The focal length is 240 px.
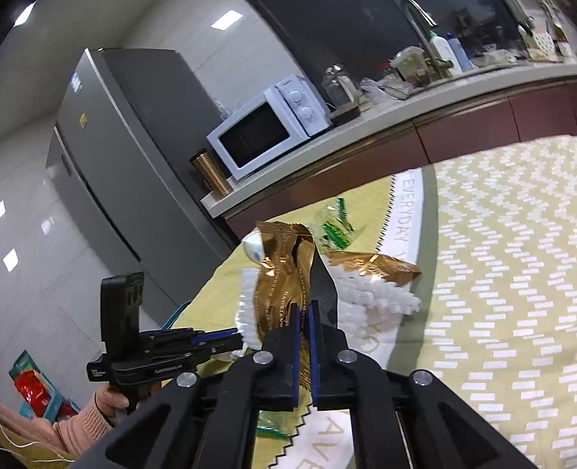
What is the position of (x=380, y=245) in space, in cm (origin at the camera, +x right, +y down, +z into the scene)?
(10.7, 1.2, 26.9)

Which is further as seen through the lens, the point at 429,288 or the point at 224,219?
the point at 224,219

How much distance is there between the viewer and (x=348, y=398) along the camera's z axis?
62 mm

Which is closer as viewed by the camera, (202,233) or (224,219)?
(202,233)

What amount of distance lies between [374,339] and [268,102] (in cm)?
86.0

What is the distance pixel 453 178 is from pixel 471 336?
0.243 metres

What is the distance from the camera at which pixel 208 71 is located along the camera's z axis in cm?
108.8

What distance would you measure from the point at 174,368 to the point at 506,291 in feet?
0.939

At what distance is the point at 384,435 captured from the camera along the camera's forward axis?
41mm

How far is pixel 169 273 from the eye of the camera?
1015 mm

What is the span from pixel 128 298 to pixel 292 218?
0.369 meters

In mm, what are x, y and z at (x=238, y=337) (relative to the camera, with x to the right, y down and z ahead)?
(-55, 108, 238)

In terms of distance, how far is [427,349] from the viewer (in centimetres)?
13.6

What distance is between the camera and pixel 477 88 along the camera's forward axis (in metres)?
0.432

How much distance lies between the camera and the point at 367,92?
3.028 feet

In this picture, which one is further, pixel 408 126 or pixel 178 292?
pixel 178 292

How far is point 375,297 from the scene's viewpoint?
0.155m

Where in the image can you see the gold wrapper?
(280, 269)
